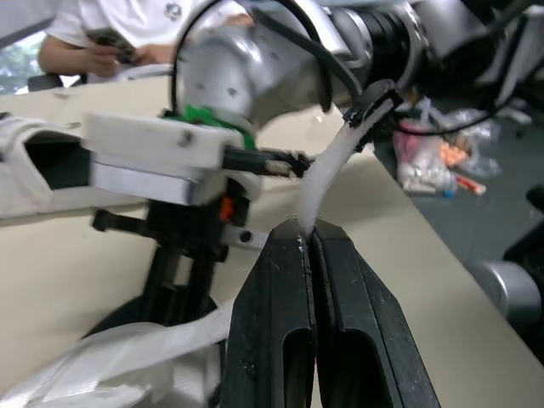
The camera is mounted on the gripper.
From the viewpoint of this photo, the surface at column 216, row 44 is 19.0 centimetres away.
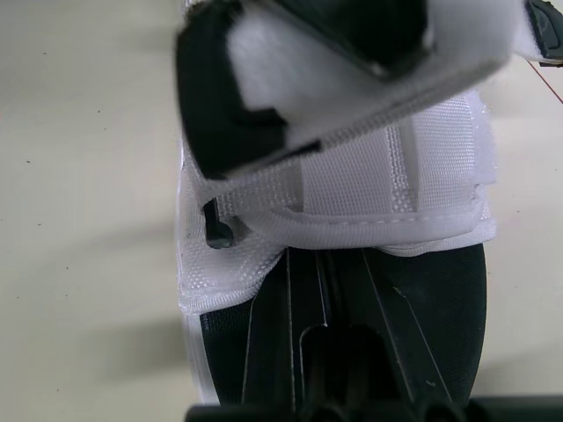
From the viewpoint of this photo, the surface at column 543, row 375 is 10.7 centimetres away.
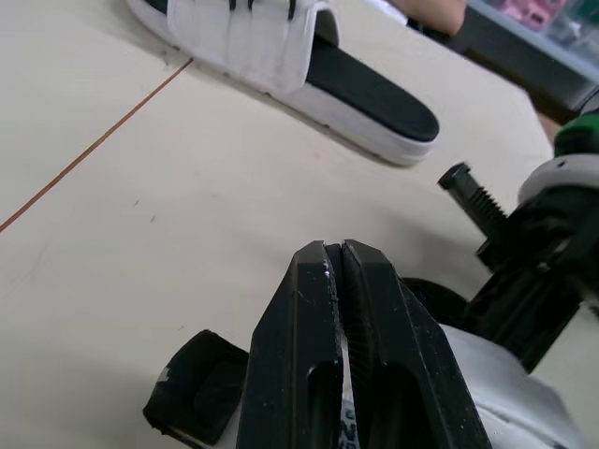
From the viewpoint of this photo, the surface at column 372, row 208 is 23.9 centimetres away.
